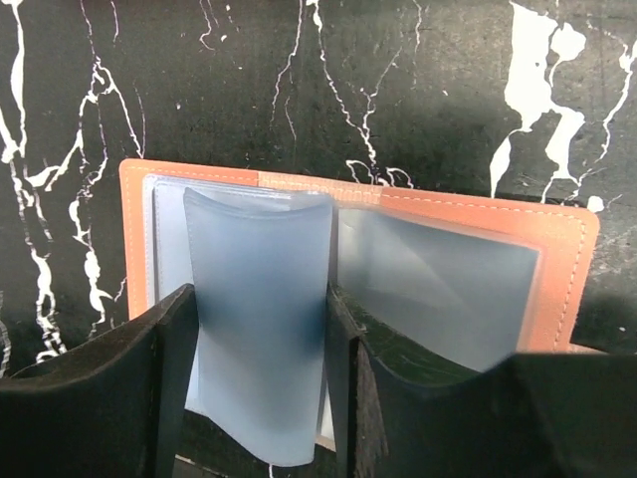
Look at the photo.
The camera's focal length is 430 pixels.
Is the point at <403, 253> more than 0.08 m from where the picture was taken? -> Yep
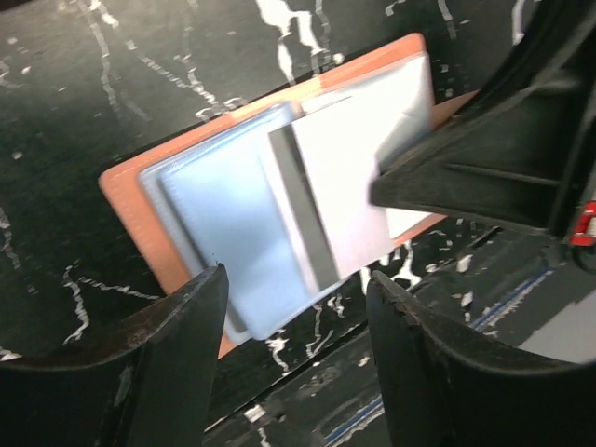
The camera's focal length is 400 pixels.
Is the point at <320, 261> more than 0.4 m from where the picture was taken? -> Nope
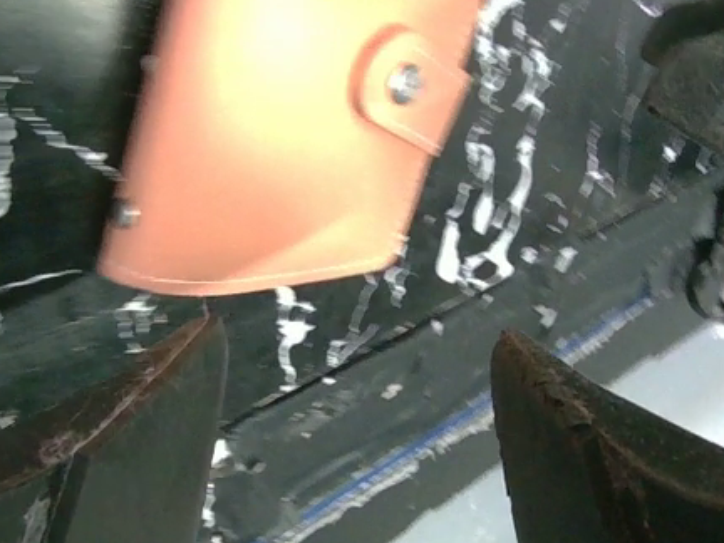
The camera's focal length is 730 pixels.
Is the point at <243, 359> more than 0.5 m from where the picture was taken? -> Nope
